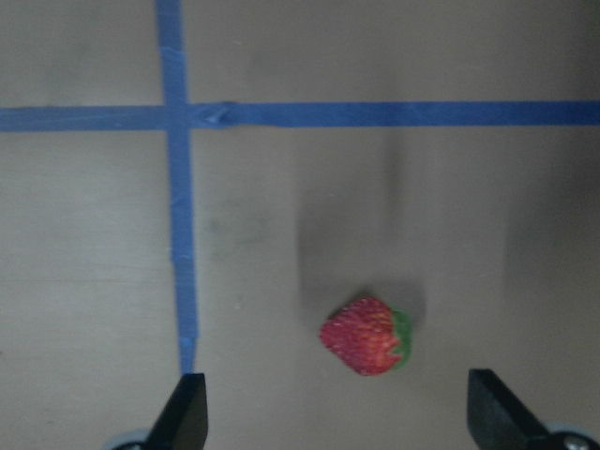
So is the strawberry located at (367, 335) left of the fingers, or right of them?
right
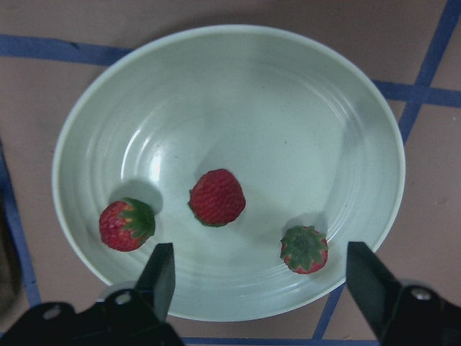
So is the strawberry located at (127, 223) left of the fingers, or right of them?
left
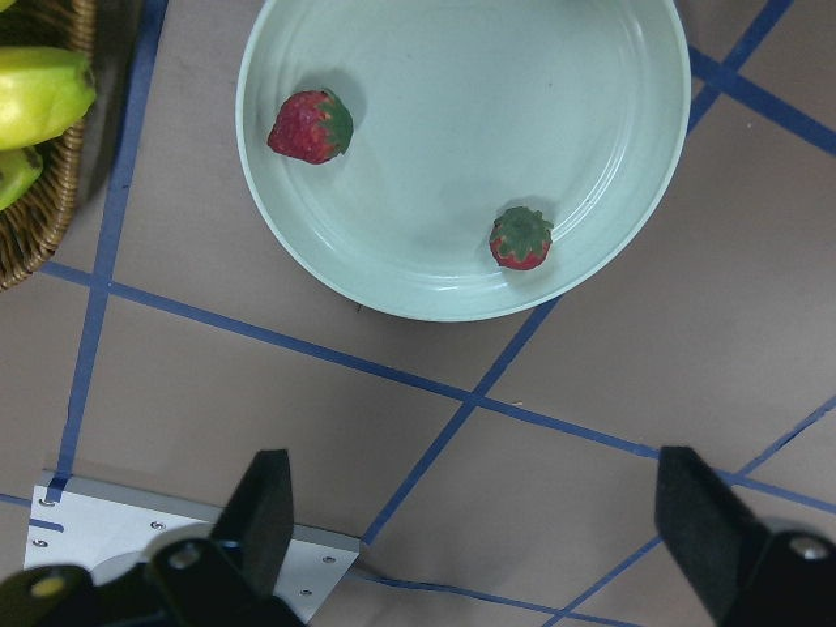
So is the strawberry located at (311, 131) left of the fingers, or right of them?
left
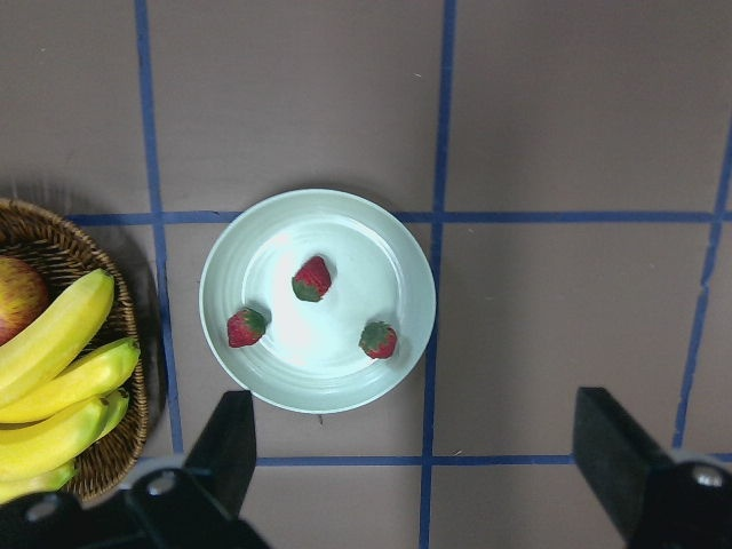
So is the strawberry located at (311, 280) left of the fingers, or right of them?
left
